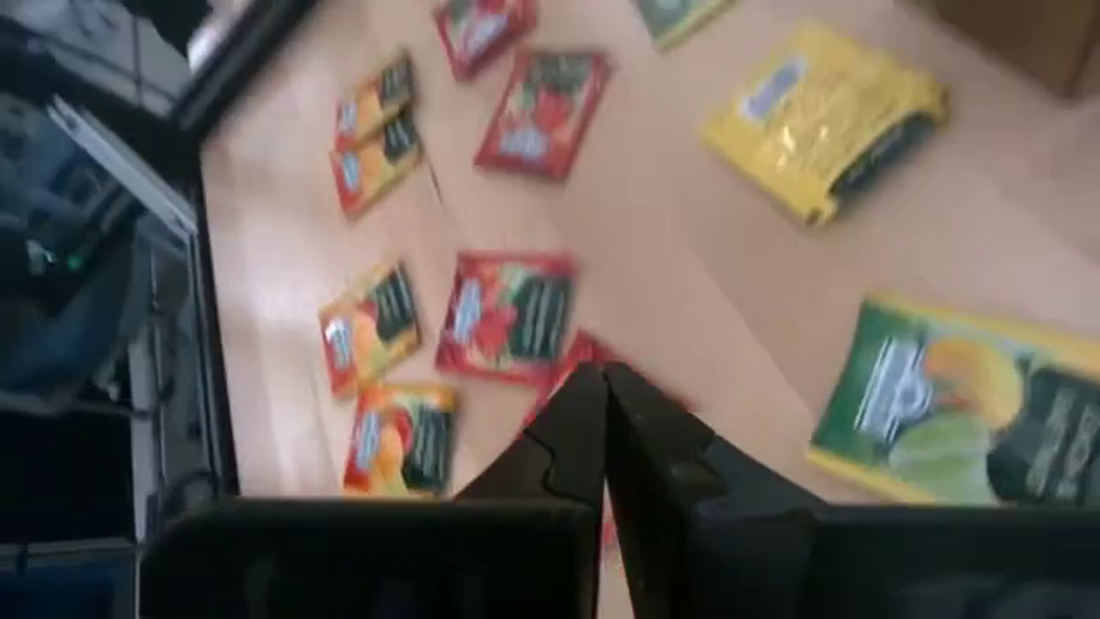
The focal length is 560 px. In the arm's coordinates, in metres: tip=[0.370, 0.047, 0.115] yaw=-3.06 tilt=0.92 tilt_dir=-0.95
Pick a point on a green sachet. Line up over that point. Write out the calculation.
Green sachet: at (963, 413)
Going straight down, the gripper lands at: (764, 464)
Error right in the image ≈ 0.063 m
Error up in the image ≈ 0.010 m
Image right, in the arm's axes = (cos(yaw), sin(yaw)) = (cos(-3.06), sin(-3.06)) = (-0.997, -0.082)
Image up, in the arm's axes = (-sin(yaw), cos(yaw)) = (0.082, -0.997)
Move = error right · image right + error up · image up = 0.063 · (-0.997, -0.082) + 0.010 · (0.082, -0.997) = (-0.062, -0.015) m
Goal = tip + move = (0.370, 0.047) + (-0.062, -0.015) = (0.308, 0.032) m
Length of the move = √((-0.062)² + (-0.015)²) = 0.064 m
Lined up to begin with (within 0.02 m)? 0.064 ≥ 0.02, so no
